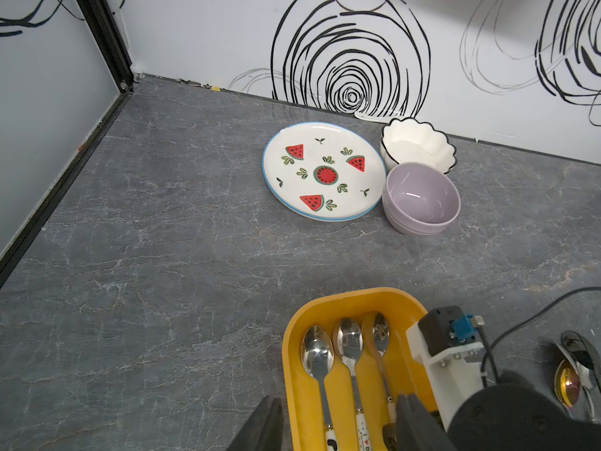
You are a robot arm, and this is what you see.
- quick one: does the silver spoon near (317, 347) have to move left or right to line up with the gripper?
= right
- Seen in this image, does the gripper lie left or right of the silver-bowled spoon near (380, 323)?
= left
